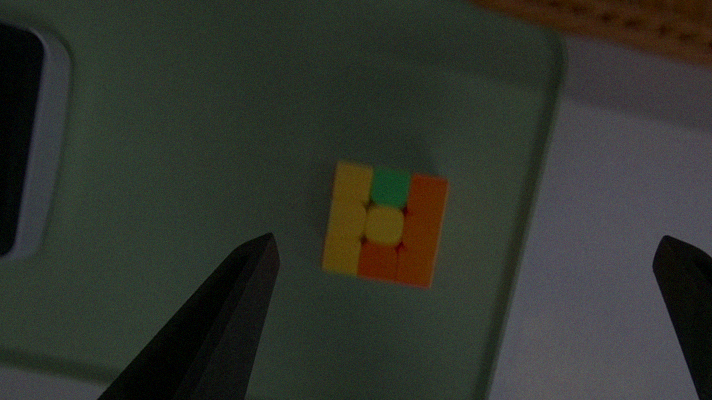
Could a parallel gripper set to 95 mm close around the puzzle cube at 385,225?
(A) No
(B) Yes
B
